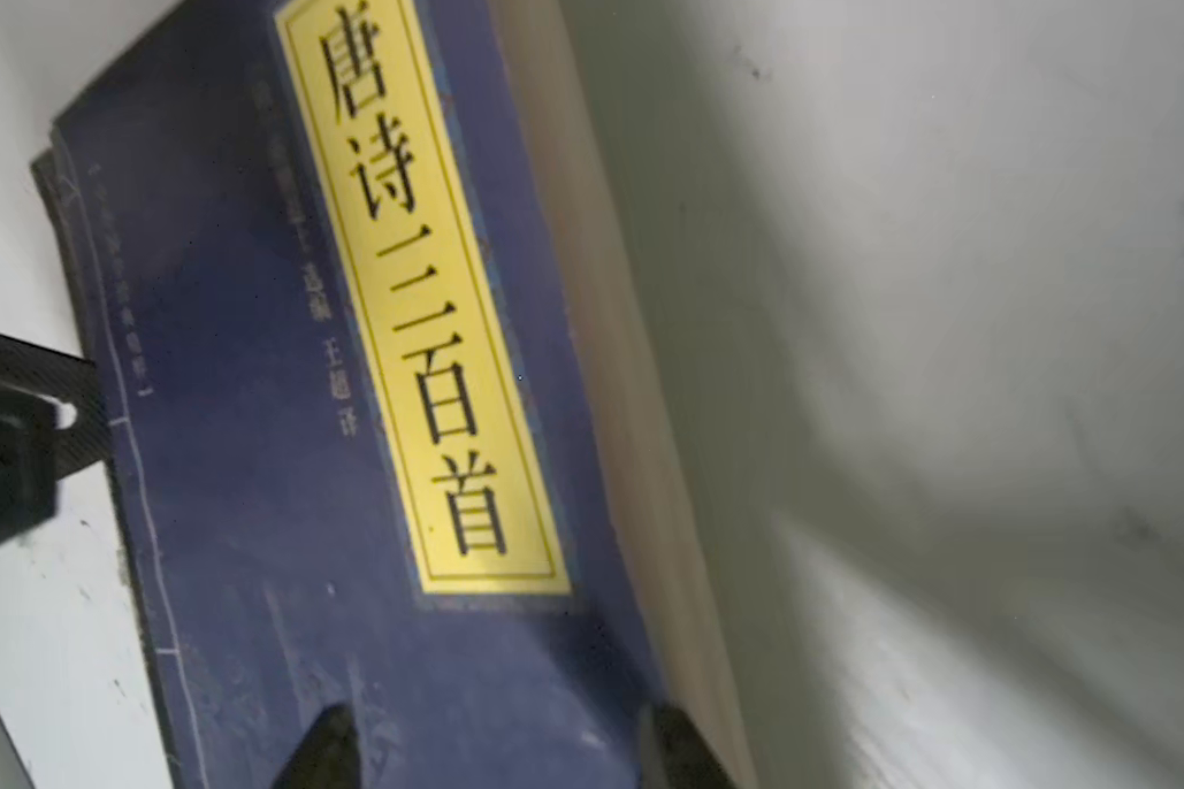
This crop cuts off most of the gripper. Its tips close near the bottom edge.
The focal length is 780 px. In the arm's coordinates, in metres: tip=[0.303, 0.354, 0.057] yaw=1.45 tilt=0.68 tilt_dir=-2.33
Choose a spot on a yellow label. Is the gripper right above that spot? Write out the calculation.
Yellow label: pixel (426, 265)
Spot straight below the gripper: (561, 676)
Gap right in the picture ≈ -0.024 m
Gap up in the picture ≈ 0.055 m
Picture right, in the arm's axes = (cos(yaw), sin(yaw)) = (cos(1.45), sin(1.45)) = (0.121, 0.993)
Picture up, in the arm's axes = (-sin(yaw), cos(yaw)) = (-0.993, 0.121)
Move = gap right * picture right + gap up * picture up = -0.024 * (0.121, 0.993) + 0.055 * (-0.993, 0.121) = (-0.058, -0.017) m
Goal = tip + move = (0.303, 0.354) + (-0.058, -0.017) = (0.245, 0.337) m
Length of the move = sqrt((-0.058)^2 + (-0.017)^2) = 0.060 m
Lined up (within 0.02 m)? 0.060 >= 0.02, so no
